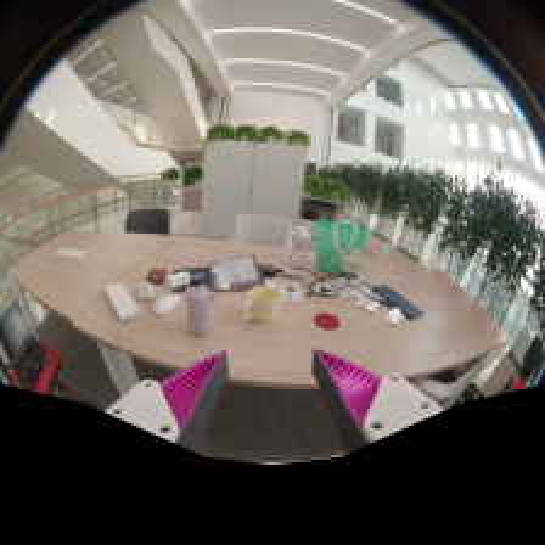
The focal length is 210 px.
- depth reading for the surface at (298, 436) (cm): 106.8
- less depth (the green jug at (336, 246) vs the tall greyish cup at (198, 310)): tall greyish cup
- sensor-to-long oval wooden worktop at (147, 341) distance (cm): 48.0
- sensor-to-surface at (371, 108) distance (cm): 501.0
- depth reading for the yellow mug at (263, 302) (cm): 61.6
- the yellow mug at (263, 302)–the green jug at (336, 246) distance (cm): 55.3
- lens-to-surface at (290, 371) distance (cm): 47.9
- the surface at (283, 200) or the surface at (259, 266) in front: surface at (259, 266)
